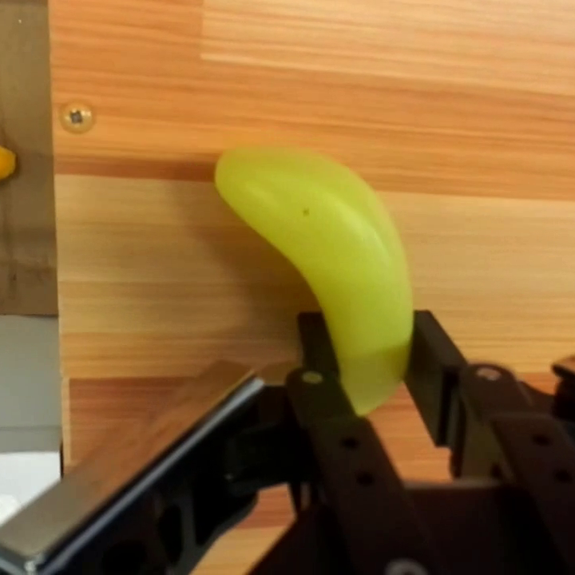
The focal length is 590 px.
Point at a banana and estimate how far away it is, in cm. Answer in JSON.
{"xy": [300, 198], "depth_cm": 13.7}
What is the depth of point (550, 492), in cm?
8.5
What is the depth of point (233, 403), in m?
0.12
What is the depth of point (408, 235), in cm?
17.7
